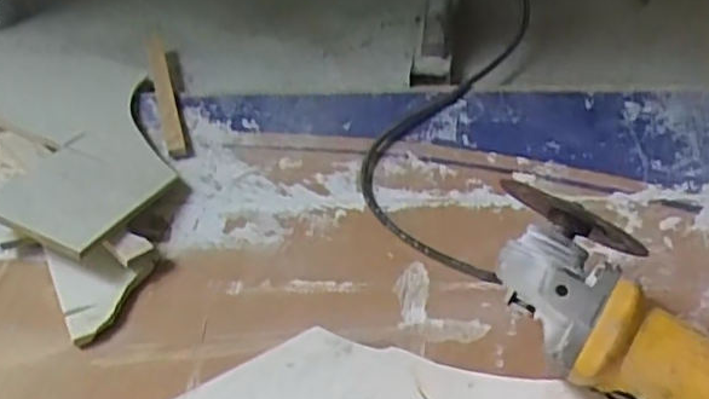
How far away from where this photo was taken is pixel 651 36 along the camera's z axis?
34.06 inches

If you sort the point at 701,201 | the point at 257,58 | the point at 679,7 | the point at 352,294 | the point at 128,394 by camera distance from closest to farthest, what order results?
the point at 128,394, the point at 352,294, the point at 701,201, the point at 257,58, the point at 679,7

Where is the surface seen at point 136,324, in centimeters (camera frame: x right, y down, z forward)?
(-15.7, 9.0, 56.7)

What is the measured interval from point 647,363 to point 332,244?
0.844 feet

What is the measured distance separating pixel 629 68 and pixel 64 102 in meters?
0.58

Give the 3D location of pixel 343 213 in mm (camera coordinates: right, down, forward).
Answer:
(-9, 11, 642)

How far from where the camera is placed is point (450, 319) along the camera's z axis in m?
0.57

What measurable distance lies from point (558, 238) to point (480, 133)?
0.759ft

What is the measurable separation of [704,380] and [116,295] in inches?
15.45

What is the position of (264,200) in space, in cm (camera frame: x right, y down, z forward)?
(-7.5, 0.1, 65.5)

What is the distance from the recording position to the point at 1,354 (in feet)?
1.79

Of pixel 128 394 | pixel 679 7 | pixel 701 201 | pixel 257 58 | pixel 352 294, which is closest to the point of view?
pixel 128 394

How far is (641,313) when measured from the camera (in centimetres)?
46.0

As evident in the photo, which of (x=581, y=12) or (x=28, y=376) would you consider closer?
(x=28, y=376)

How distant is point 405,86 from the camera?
0.77 metres

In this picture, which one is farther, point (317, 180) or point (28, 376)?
point (317, 180)

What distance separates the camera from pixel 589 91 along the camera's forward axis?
2.403 ft

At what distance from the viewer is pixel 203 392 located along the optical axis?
0.51 m

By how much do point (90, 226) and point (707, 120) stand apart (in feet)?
1.76

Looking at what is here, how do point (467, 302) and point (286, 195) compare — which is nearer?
point (467, 302)

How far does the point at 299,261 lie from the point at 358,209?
0.231ft

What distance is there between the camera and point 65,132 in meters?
0.68

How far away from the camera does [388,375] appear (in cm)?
52.3
